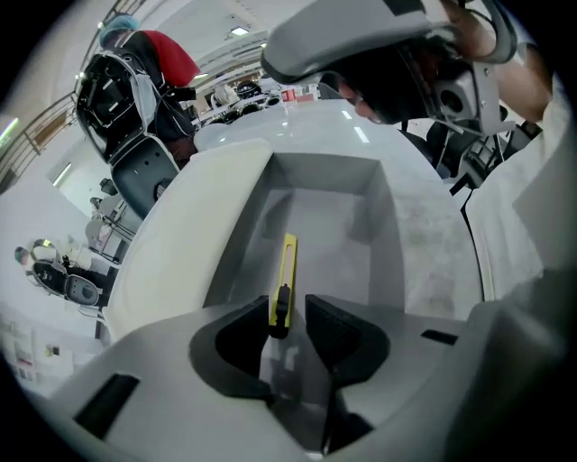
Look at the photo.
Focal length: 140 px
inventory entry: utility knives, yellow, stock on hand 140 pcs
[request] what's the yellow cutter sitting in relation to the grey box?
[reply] the yellow cutter is inside the grey box, near the gripper's jaws.
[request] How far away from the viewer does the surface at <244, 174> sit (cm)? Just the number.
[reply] 13.1
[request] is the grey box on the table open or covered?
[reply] the grey box is open at the top.
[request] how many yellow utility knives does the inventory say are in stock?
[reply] the inventory lists 140 pcs in stock.
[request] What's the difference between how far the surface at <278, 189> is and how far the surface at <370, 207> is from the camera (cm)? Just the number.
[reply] 5.6
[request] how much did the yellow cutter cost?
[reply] can't tell from the photo.
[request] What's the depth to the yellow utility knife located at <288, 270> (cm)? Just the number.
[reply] 12.9
